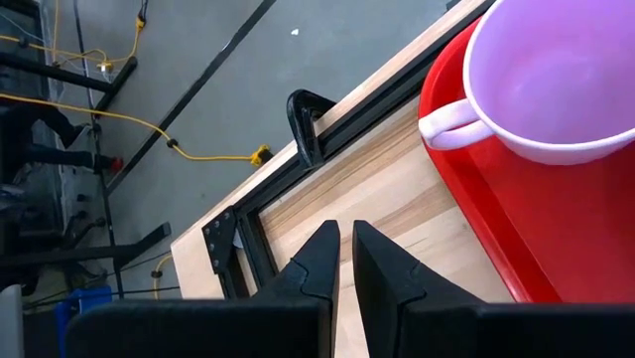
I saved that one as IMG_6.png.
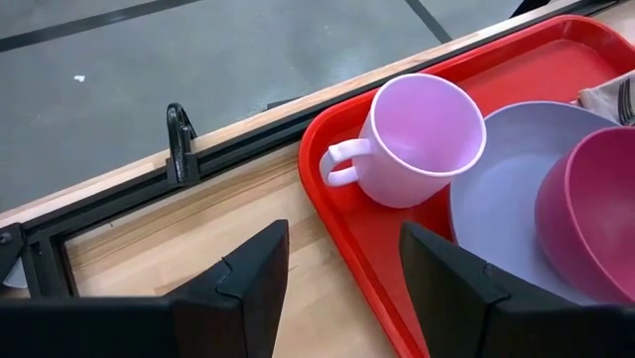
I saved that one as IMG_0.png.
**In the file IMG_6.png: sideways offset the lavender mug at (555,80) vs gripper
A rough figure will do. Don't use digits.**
Right by fourteen centimetres.

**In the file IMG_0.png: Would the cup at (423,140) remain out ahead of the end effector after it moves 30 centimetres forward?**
Nope.

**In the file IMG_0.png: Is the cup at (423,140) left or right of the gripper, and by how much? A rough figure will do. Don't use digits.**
Right by nine centimetres.

